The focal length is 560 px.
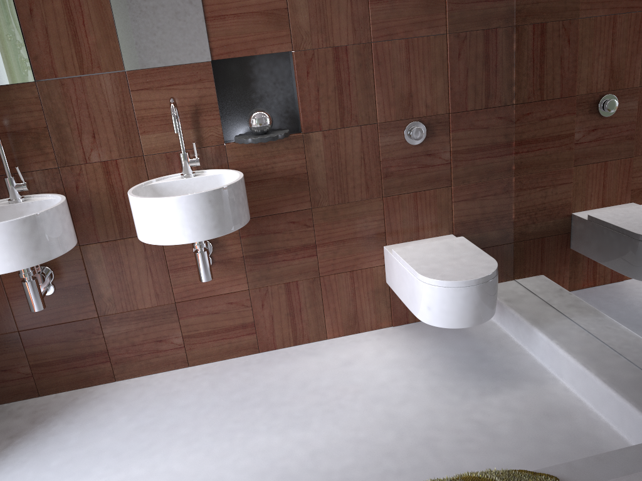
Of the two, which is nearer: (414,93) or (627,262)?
(627,262)

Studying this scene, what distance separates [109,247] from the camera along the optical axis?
224 centimetres

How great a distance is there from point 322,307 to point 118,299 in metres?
0.88

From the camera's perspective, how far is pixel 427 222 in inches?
97.9

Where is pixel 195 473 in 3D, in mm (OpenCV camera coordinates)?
(-415, 769, 1836)

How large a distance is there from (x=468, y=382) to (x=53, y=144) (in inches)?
71.4

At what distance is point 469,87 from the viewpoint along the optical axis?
2.33 metres

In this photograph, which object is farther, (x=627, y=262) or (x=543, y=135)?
(x=543, y=135)

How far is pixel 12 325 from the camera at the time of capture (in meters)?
2.26

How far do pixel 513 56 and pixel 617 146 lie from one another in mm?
702

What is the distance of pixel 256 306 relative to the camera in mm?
2448

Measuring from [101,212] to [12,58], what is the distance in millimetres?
620

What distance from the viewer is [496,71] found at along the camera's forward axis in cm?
233

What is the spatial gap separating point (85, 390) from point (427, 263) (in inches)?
60.8

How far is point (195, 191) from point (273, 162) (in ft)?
1.11

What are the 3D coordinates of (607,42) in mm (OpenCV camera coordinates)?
(920, -636, 1788)

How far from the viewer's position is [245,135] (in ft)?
7.27

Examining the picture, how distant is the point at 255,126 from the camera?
2.16 metres

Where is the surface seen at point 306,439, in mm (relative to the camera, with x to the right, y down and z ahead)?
(-49, 692, 1934)

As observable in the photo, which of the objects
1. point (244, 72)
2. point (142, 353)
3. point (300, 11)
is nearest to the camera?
point (300, 11)

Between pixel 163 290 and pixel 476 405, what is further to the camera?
pixel 163 290

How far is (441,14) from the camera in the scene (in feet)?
7.28

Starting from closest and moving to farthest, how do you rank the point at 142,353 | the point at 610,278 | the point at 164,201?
the point at 164,201, the point at 610,278, the point at 142,353
